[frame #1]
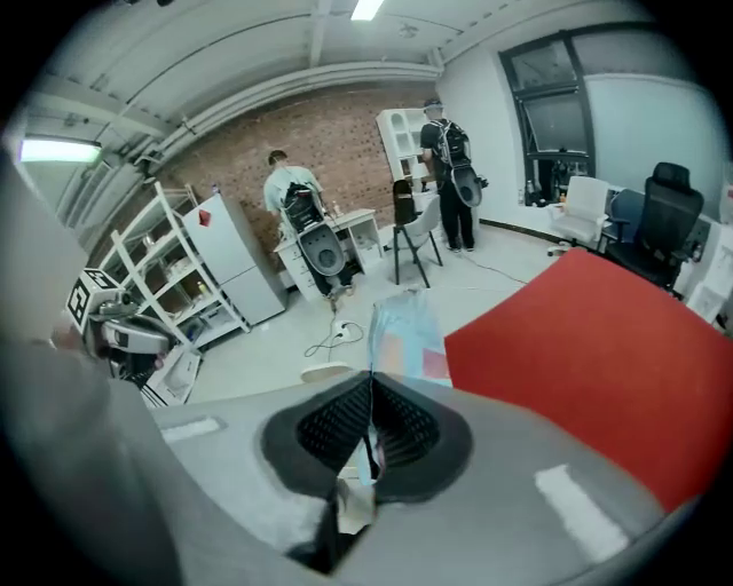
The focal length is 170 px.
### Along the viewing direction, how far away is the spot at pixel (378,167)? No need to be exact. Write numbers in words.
Two hundred fourteen centimetres.

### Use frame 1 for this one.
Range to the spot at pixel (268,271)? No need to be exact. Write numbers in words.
One hundred ninety-eight centimetres.

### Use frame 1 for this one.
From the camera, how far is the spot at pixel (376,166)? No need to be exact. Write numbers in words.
Two hundred twelve centimetres.

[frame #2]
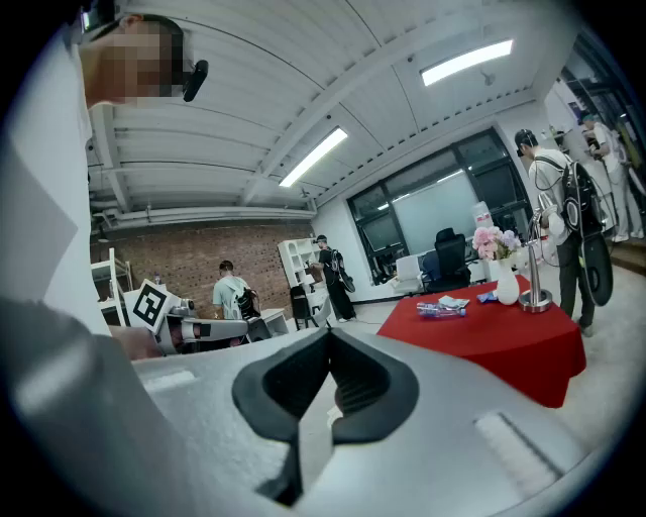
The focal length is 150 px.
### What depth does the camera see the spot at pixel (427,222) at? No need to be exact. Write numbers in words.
Two hundred sixty-eight centimetres.

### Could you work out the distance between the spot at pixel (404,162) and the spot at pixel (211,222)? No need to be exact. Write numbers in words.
Three hundred seventy-nine centimetres.

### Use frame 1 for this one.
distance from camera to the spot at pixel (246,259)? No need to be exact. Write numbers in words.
One hundred sixty centimetres.

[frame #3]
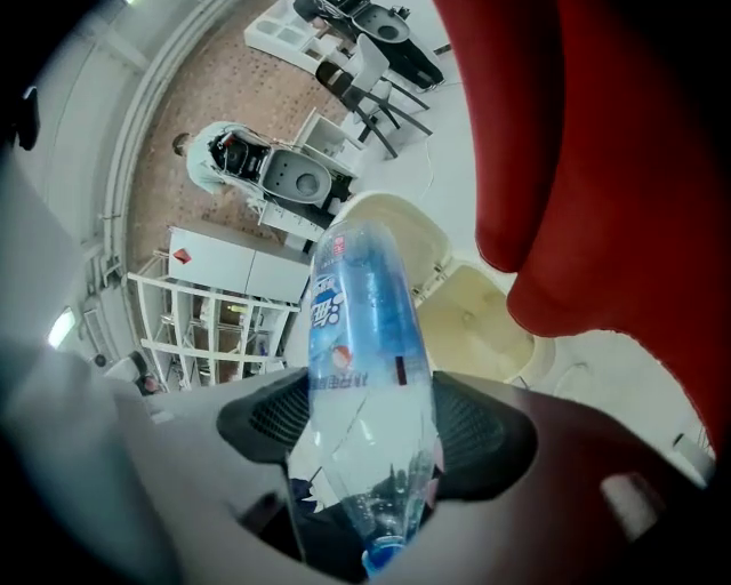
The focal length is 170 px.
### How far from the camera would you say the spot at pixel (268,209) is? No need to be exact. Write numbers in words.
One hundred forty-one centimetres.

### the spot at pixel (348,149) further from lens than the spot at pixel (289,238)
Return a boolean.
False

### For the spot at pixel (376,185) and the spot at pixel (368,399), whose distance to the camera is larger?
The spot at pixel (376,185).

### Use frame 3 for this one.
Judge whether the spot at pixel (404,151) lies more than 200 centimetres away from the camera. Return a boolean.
False

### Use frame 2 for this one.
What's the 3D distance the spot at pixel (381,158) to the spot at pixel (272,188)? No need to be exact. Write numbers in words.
Two hundred twenty-four centimetres.

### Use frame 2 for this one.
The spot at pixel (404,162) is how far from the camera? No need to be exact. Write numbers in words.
Two hundred fifty-eight centimetres.

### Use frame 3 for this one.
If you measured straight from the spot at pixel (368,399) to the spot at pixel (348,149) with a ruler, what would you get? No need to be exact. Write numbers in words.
Two hundred seven centimetres.

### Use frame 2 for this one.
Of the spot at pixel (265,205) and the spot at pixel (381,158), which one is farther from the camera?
The spot at pixel (265,205).

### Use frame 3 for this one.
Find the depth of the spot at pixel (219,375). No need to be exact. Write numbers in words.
Two hundred thirty-five centimetres.

